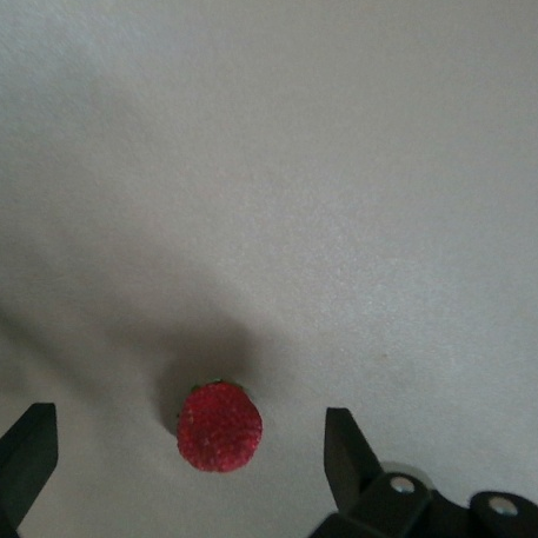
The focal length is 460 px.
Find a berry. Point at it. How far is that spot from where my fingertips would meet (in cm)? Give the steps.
Where the fingertips would meet: pixel (191, 433), depth ≈ 16.4 cm
Berry: pixel (219, 426), depth ≈ 15.3 cm
Ahead = object depth − fingertip depth = 15.3 − 16.4 = -1.1 cm
Right of the fingertips ≈ 1.0 cm
Down from the fingertips ≈ -0.6 cm
Straight-line distance = √(ahead² + right² + down²) = √((-1.1)² + 1.0² + (-0.6)²) = 1.6 cm
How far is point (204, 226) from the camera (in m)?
0.167
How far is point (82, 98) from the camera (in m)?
0.157
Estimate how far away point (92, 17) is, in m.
0.154
